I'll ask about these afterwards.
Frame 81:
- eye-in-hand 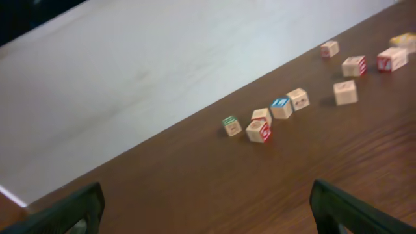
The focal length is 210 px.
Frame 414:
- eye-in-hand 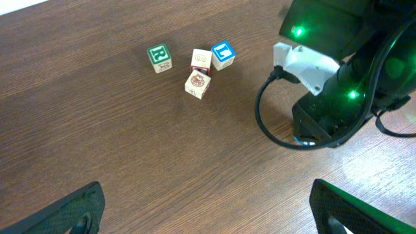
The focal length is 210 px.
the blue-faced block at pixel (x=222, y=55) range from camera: 339 millimetres
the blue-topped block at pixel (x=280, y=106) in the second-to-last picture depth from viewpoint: 409 millimetres
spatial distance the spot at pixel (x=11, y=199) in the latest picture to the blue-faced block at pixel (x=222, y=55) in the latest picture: 366 millimetres
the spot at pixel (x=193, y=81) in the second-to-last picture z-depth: 605 millimetres
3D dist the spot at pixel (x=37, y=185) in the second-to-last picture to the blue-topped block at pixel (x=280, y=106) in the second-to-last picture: 710 millimetres
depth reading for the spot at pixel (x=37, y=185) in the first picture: 616 millimetres
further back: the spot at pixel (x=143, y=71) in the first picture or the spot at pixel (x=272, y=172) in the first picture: the spot at pixel (x=143, y=71) in the first picture
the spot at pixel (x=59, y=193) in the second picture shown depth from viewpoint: 296 millimetres
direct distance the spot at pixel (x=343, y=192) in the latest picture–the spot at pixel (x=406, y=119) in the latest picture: 424 millimetres
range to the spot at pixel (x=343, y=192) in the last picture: 78 millimetres
